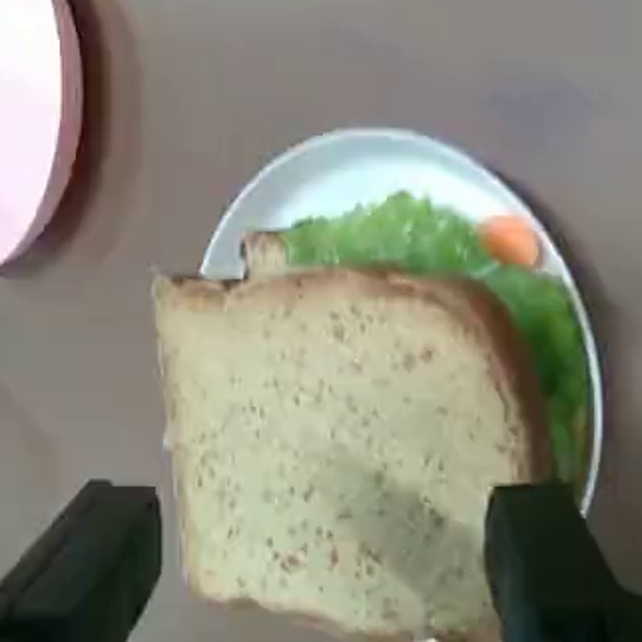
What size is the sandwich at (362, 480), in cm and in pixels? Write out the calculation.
True size ≈ 10.7 cm
Edges: (346, 268), (374, 636)
Apparent size = √((374 − 346)² + (636 − 268)²) = 369 px
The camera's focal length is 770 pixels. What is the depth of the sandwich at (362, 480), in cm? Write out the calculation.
Depth = focal length × true size / apparent size = 770 × 10.7 / 369 = 22.3 cm
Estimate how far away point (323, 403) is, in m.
0.230
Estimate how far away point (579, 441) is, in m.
0.231
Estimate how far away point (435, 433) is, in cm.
21.0
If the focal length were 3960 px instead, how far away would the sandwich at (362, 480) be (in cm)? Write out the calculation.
Depth = focal length × true size / apparent size = 3960 × 10.7 / 369 = 114.8 cm
